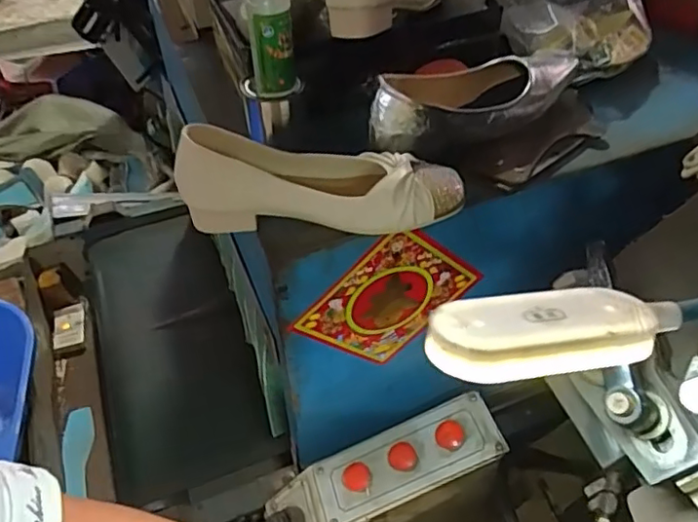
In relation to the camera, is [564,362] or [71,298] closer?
[564,362]

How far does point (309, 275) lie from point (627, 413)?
0.308 m

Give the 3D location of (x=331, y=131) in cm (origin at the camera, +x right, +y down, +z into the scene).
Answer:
(-2.0, -15.4, 70.8)

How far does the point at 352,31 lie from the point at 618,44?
31.5 cm

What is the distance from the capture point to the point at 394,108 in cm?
54.0

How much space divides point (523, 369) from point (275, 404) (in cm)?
62.9

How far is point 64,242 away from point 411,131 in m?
0.898

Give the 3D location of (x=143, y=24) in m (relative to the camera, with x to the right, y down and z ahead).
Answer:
(-0.492, -0.567, 1.425)

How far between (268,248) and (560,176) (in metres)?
0.297

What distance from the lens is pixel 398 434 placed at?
2.422ft

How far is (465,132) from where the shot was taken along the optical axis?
22.79 inches

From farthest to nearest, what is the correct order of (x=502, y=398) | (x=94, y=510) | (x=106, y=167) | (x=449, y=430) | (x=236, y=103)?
(x=106, y=167) → (x=236, y=103) → (x=502, y=398) → (x=449, y=430) → (x=94, y=510)

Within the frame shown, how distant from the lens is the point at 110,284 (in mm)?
1184

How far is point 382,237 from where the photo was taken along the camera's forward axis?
21.08 inches

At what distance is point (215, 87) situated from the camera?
102.7 cm

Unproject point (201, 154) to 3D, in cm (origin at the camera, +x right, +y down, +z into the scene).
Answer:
(-12.0, -8.7, 48.2)

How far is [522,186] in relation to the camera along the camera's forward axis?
567 millimetres

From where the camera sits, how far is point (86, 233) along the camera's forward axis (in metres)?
1.191

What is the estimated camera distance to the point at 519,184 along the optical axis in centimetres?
56.4

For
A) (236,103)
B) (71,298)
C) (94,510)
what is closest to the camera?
(94,510)

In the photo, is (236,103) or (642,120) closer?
(642,120)

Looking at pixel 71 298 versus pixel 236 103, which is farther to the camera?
pixel 71 298

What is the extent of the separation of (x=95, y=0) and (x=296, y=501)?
1.285 meters
